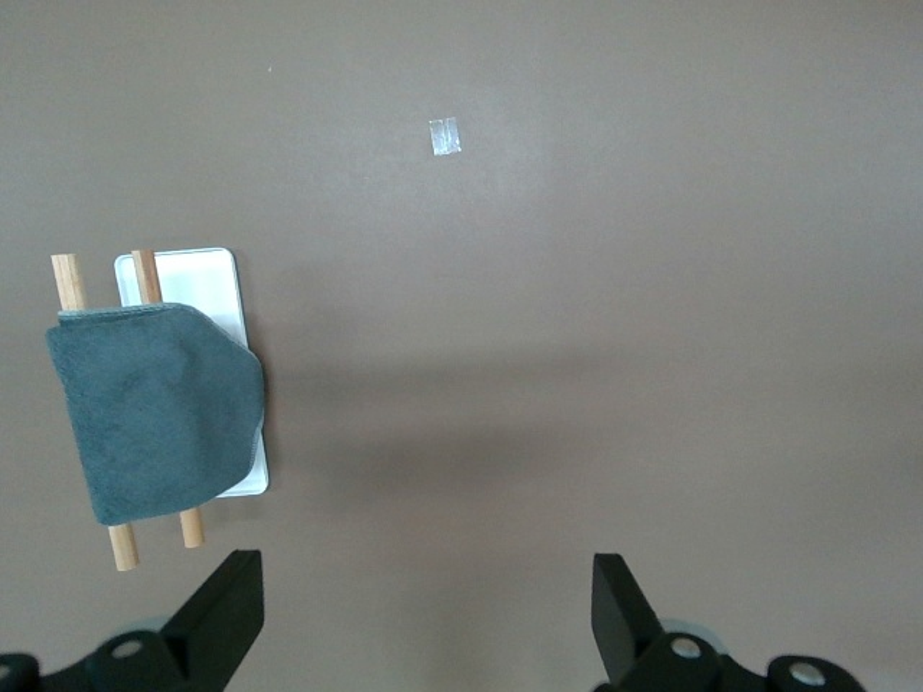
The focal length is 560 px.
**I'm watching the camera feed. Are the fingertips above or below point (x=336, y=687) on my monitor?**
Above

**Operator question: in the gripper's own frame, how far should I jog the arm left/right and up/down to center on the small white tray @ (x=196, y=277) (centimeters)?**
Left 23.9 centimeters, up 10.0 centimeters

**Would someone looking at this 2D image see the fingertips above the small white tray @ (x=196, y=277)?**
No

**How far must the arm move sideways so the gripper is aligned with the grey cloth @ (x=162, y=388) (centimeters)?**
Left 21.9 centimeters

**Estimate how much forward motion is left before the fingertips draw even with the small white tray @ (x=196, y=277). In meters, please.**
0.360 meters

